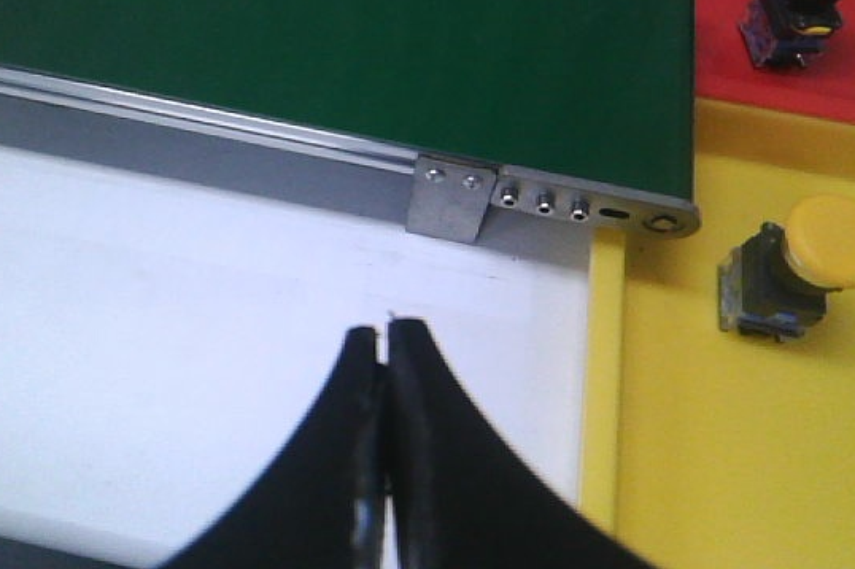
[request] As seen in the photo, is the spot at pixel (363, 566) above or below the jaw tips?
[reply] In the photo, the spot at pixel (363, 566) is below the jaw tips.
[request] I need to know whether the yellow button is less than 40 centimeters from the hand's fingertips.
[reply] Yes
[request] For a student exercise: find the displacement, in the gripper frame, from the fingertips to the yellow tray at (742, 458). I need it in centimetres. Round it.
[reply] 15 centimeters to the right, 15 centimeters down and 17 centimeters forward to get there.
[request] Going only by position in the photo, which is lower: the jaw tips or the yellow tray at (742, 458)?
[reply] The yellow tray at (742, 458) is lower in the photo.
